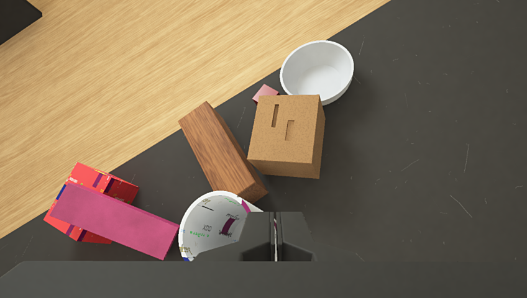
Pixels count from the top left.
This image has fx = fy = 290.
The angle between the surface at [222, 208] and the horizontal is 89°.
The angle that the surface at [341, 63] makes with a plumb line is 31°.
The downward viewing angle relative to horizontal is 62°.
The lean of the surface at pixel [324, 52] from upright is 24°.
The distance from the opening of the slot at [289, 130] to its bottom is 0.3 cm.
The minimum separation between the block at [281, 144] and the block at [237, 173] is 0.8 cm.
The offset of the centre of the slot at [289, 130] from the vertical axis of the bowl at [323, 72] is 12.6 cm.
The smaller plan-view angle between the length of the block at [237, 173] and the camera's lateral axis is 59°.
